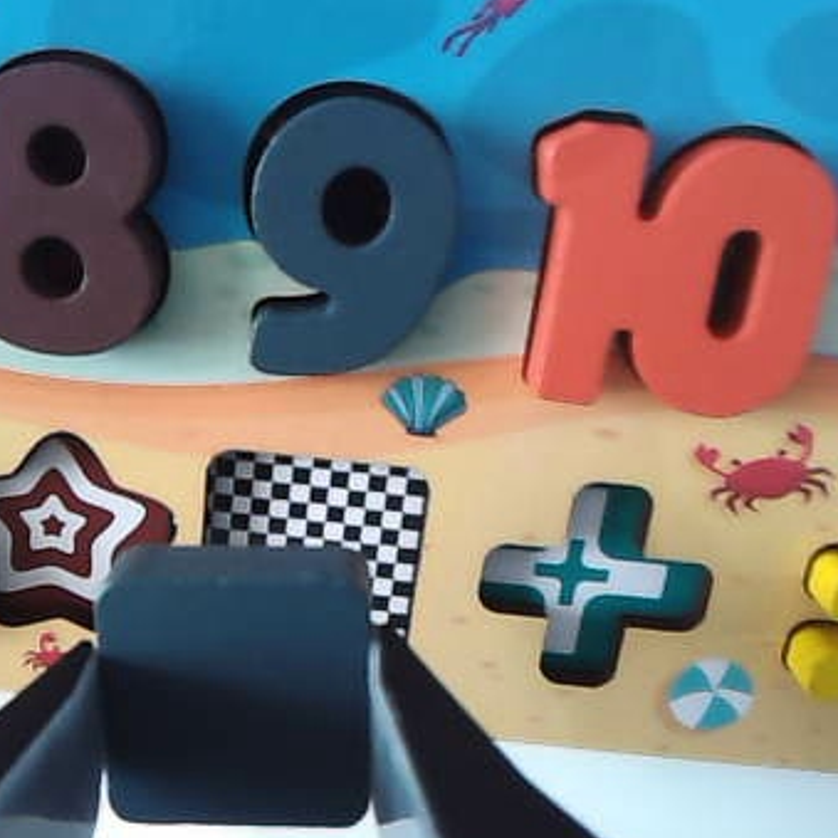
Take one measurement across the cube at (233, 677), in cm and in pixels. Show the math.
Actual span ≈ 3.0 cm
Edge pixels: (233, 547), (233, 824)
Apparent span = 824 - 547 = 277 px
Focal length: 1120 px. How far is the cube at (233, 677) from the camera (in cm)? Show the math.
Depth = focal length · actual span / apparent span = 1120 · 3.0 / 277 = 12.1 cm
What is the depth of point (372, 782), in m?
0.118
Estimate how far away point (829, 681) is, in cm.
17.3
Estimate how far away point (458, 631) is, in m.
0.180
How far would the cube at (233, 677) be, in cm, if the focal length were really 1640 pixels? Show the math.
Depth = focal length · actual span / apparent span = 1640 · 3.0 / 277 = 17.8 cm
